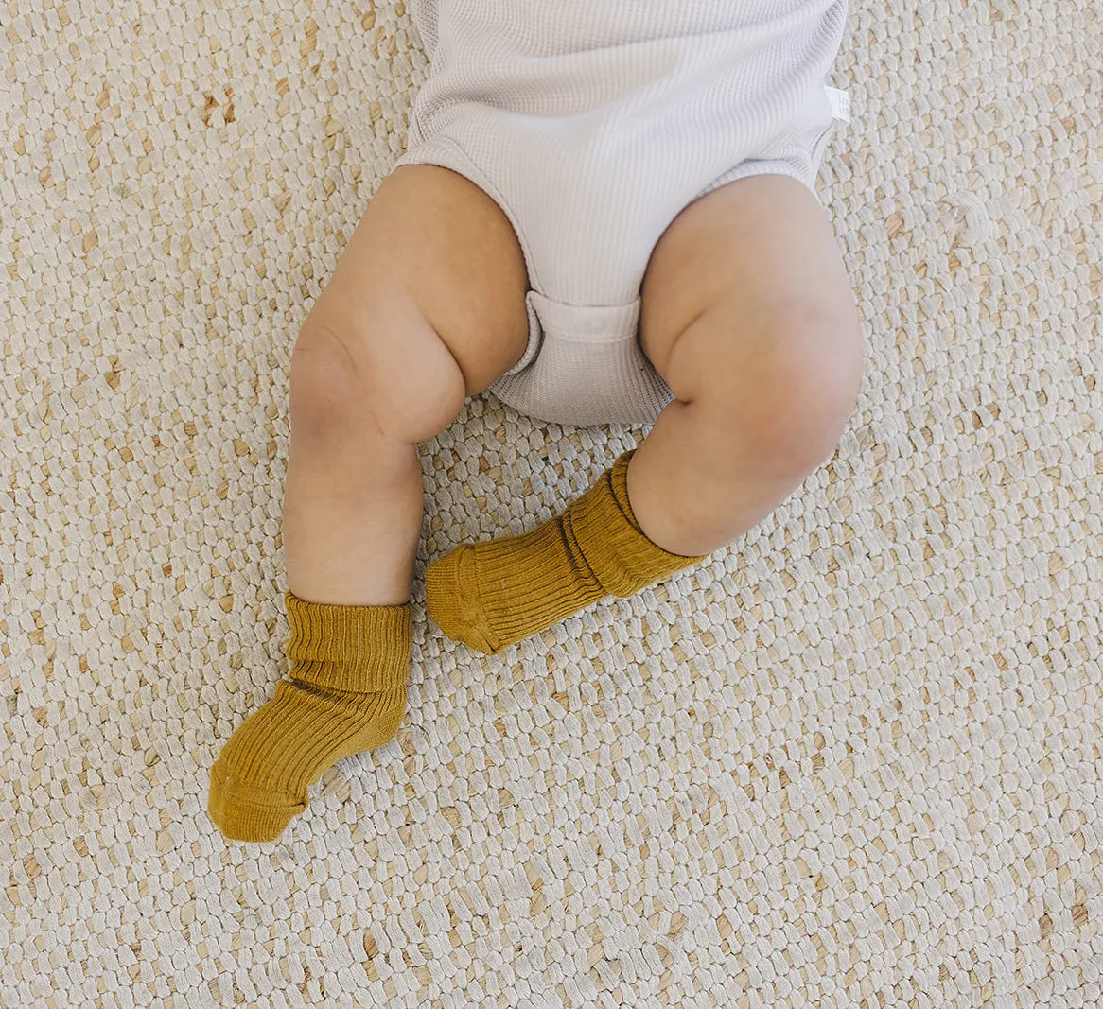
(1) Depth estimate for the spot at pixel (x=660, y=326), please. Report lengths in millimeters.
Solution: Close to 644 mm.
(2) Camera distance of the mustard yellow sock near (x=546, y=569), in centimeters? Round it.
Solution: Looks like 68 cm.
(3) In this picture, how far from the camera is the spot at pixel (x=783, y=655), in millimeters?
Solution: Depth: 735 mm.
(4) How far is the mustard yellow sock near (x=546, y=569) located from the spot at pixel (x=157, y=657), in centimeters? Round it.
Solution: That's roughly 21 cm.
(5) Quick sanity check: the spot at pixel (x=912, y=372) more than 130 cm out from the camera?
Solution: no
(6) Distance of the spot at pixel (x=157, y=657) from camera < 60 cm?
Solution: no
